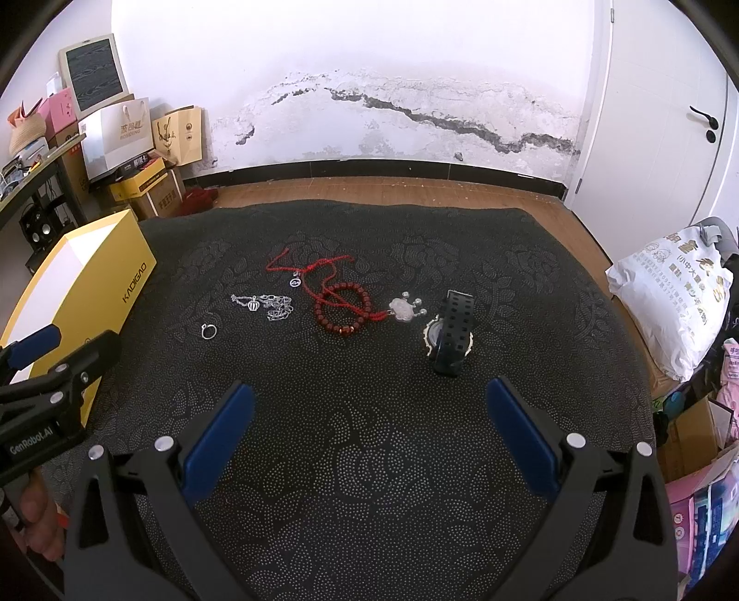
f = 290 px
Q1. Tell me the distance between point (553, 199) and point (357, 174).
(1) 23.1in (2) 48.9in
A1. 2

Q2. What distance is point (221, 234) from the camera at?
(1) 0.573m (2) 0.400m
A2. 2

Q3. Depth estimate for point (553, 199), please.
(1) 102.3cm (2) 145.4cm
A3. 2

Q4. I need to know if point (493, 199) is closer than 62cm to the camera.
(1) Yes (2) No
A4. 2

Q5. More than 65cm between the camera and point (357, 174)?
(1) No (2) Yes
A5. 2

